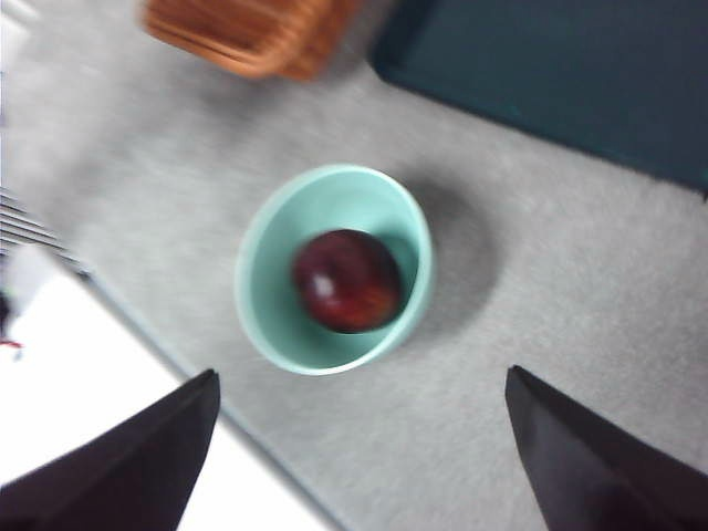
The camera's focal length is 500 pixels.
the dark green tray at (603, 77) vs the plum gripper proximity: The plum
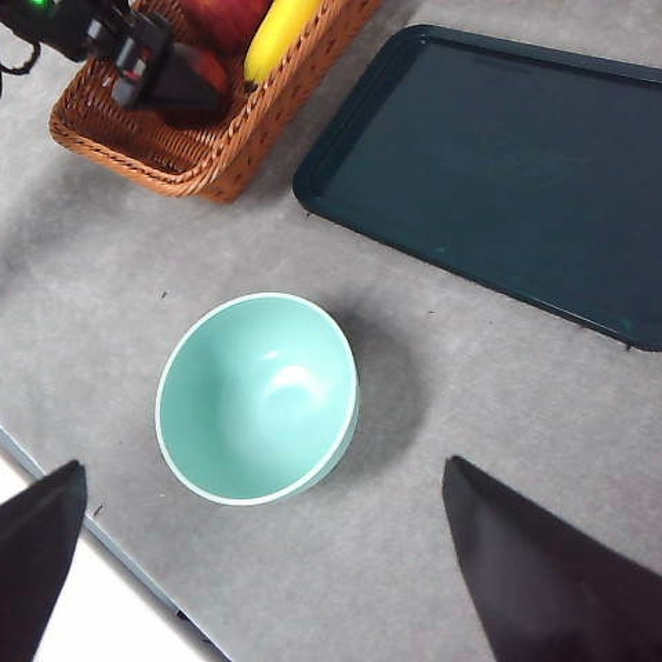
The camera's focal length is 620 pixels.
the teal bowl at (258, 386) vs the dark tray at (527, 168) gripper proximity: The teal bowl
